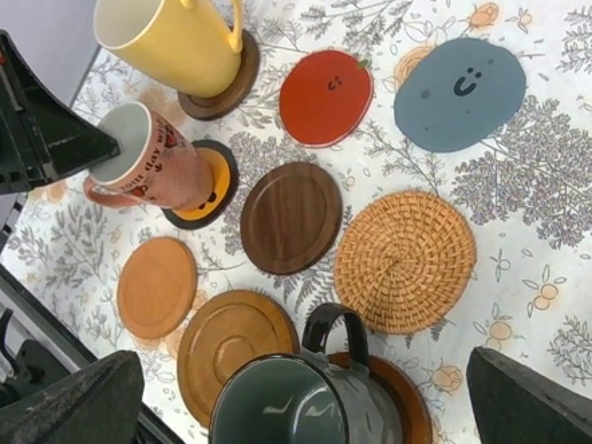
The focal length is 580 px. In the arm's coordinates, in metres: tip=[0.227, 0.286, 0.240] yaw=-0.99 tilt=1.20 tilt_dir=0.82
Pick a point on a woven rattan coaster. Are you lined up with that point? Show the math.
Woven rattan coaster: pixel (406, 252)
Going straight down, the gripper lands at: (511, 406)
Offset right in the image ~ -0.057 m
Offset up in the image ~ 0.103 m
Image right, in the arm's axes = (cos(yaw), sin(yaw)) = (cos(-0.99), sin(-0.99)) = (0.549, -0.836)
Image up, in the arm's axes = (-sin(yaw), cos(yaw)) = (0.836, 0.549)
Move = offset right * image right + offset up * image up = -0.057 * (0.549, -0.836) + 0.103 * (0.836, 0.549) = (0.055, 0.104) m
Target = tip + move = (0.227, 0.286) + (0.055, 0.104) = (0.282, 0.390) m
Length of the move = sqrt(0.055**2 + 0.104**2) = 0.118 m
Lined up (within 0.02 m)? 0.118 >= 0.02, so no
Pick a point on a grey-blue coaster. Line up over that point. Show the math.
Grey-blue coaster: pixel (461, 94)
Going straight down, the gripper lands at: (511, 406)
Offset right in the image ~ -0.012 m
Offset up in the image ~ 0.211 m
Image right, in the arm's axes = (cos(yaw), sin(yaw)) = (cos(-0.99), sin(-0.99)) = (0.549, -0.836)
Image up, in the arm's axes = (-sin(yaw), cos(yaw)) = (0.836, 0.549)
Move = offset right * image right + offset up * image up = -0.012 * (0.549, -0.836) + 0.211 * (0.836, 0.549) = (0.170, 0.126) m
Target = tip + move = (0.227, 0.286) + (0.170, 0.126) = (0.397, 0.412) m
Length of the move = sqrt(0.170**2 + 0.126**2) = 0.212 m
Lined up before the move (within 0.02 m)? 0.212 >= 0.02, so no
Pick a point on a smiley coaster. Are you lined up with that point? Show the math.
Smiley coaster: pixel (327, 87)
Going straight down, the gripper lands at: (511, 406)
Offset right in the image ~ -0.116 m
Offset up in the image ~ 0.250 m
Image right, in the arm's axes = (cos(yaw), sin(yaw)) = (cos(-0.99), sin(-0.99)) = (0.549, -0.836)
Image up, in the arm's axes = (-sin(yaw), cos(yaw)) = (0.836, 0.549)
Move = offset right * image right + offset up * image up = -0.116 * (0.549, -0.836) + 0.250 * (0.836, 0.549) = (0.145, 0.234) m
Target = tip + move = (0.227, 0.286) + (0.145, 0.234) = (0.372, 0.520) m
Length of the move = sqrt(0.145**2 + 0.234**2) = 0.275 m
Lined up (within 0.02 m)? 0.275 >= 0.02, so no
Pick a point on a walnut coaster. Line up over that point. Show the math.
Walnut coaster: pixel (204, 107)
Going straight down, the gripper lands at: (511, 406)
Offset right in the image ~ -0.237 m
Offset up in the image ~ 0.269 m
Image right, in the arm's axes = (cos(yaw), sin(yaw)) = (cos(-0.99), sin(-0.99)) = (0.549, -0.836)
Image up, in the arm's axes = (-sin(yaw), cos(yaw)) = (0.836, 0.549)
Move = offset right * image right + offset up * image up = -0.237 * (0.549, -0.836) + 0.269 * (0.836, 0.549) = (0.095, 0.346) m
Target = tip + move = (0.227, 0.286) + (0.095, 0.346) = (0.322, 0.632) m
Length of the move = sqrt(0.095**2 + 0.346**2) = 0.359 m
Lined up before the move (within 0.02 m)? 0.359 >= 0.02, so no
